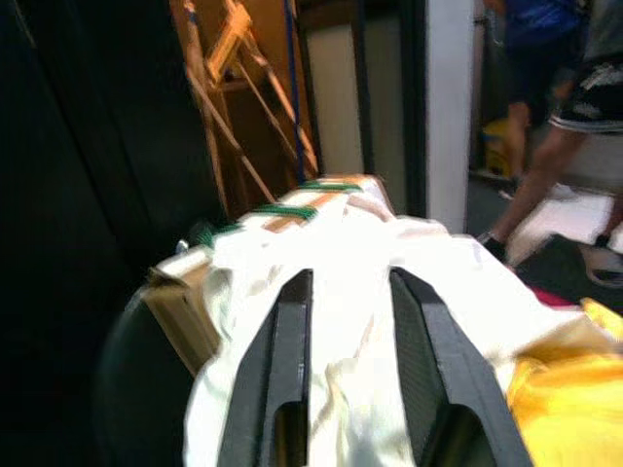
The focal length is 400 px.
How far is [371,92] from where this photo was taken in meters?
1.033

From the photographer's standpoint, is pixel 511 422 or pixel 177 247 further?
pixel 177 247

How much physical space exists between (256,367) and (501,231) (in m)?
1.331

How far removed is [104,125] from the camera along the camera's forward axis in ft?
1.287

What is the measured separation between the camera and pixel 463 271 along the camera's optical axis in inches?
9.81

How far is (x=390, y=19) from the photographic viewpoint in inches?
36.81

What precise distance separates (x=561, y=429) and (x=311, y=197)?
0.291m

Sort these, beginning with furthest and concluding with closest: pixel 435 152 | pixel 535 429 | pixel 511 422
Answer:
pixel 435 152
pixel 535 429
pixel 511 422

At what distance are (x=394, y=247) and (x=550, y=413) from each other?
0.488ft

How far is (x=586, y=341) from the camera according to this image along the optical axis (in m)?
0.180

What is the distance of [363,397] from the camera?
16.6cm

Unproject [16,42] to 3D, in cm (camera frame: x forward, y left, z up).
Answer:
(33.6, 25.3, 15.8)

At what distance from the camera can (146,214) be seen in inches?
16.91

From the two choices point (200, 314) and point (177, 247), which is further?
point (177, 247)

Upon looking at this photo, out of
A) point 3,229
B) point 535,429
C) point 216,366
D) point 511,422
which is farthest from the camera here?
point 3,229

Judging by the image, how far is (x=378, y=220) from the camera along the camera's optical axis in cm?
34.3

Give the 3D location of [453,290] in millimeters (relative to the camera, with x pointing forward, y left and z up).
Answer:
(227, -81, -36)

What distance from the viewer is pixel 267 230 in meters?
0.346

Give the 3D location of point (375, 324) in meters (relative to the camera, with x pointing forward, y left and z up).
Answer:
(0.205, -0.033, -0.050)

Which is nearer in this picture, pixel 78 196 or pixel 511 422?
pixel 511 422

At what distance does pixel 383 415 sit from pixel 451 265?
130 millimetres

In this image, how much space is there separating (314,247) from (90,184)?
0.826 ft
